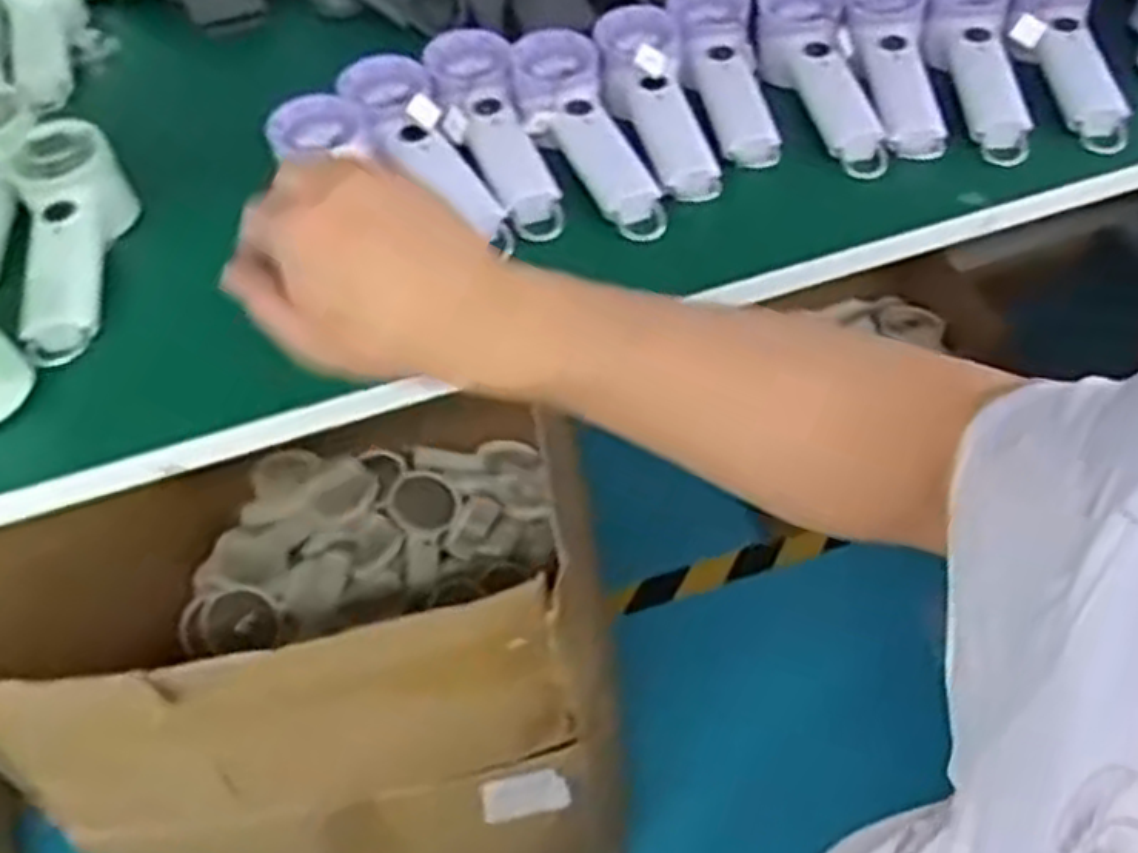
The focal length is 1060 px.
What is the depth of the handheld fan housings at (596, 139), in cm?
75.2
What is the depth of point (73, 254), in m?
0.668
